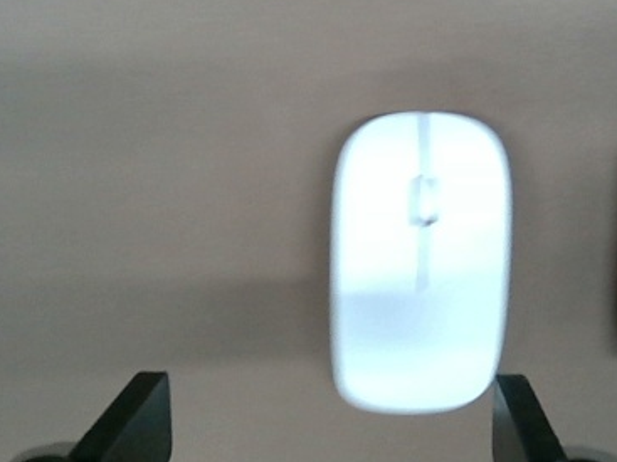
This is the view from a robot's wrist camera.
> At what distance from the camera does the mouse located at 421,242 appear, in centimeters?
21.0 cm
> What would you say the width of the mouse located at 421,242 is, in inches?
2.3 in
